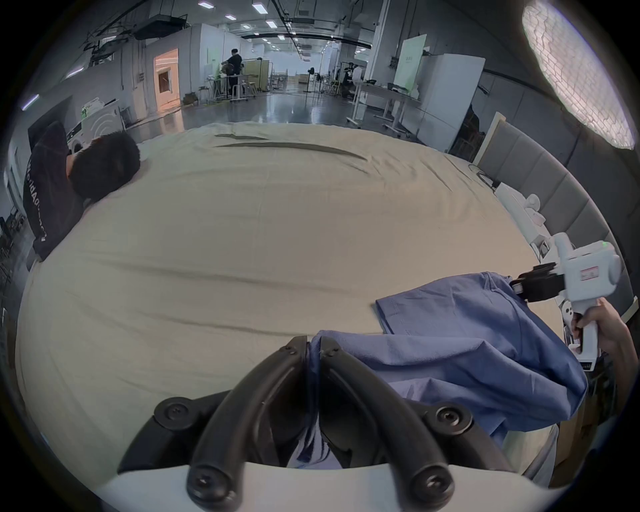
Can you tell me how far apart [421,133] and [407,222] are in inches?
137.17

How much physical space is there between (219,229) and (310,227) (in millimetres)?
128

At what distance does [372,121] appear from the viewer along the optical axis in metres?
3.04

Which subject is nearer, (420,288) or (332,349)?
(332,349)

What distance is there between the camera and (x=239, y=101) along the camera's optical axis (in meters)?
3.33

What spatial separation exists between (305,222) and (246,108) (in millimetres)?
4186

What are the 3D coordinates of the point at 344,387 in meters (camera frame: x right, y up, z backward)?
(0.010, -0.052, -0.063)

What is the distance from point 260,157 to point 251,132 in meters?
0.22

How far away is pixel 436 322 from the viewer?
195 millimetres

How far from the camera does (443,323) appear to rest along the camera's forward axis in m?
0.20

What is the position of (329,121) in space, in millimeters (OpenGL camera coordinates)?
(143, 2127, -2493)

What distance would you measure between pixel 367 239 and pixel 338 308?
11.5 centimetres

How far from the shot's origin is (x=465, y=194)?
1.488ft

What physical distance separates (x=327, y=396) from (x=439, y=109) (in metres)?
3.51

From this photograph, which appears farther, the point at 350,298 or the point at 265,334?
the point at 350,298

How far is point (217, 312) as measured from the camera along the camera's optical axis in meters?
0.17

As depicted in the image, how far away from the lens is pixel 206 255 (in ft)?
0.68

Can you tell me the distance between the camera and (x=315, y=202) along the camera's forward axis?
0.30 m

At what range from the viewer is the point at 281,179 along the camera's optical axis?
0.33 metres

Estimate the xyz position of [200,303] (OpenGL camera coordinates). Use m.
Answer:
(-0.127, -0.050, -0.171)

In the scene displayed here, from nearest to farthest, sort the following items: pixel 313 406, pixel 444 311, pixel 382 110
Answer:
pixel 313 406 → pixel 444 311 → pixel 382 110

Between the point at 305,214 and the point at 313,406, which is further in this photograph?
the point at 305,214

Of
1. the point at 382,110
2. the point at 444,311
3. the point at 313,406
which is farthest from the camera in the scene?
the point at 382,110
